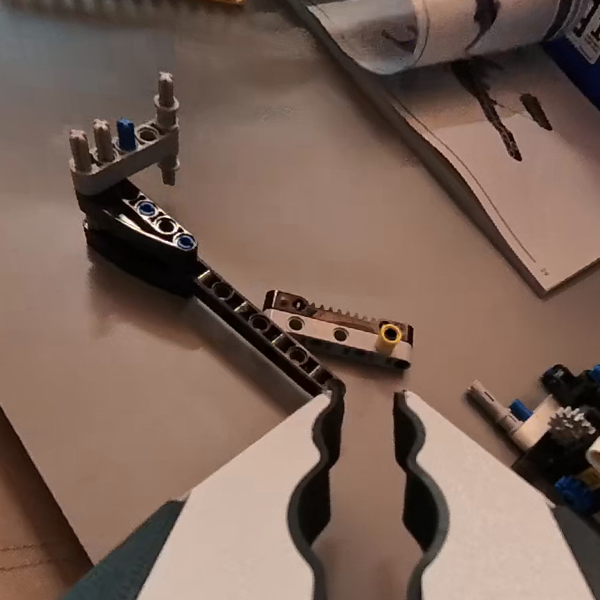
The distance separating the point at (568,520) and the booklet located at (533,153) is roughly 25 cm.
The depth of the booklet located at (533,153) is 29 cm.
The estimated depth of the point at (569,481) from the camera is 17 cm.
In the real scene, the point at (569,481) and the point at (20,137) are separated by 23 cm, point to point.
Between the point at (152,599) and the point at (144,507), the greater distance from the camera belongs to the point at (144,507).
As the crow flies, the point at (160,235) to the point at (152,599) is 13 cm.
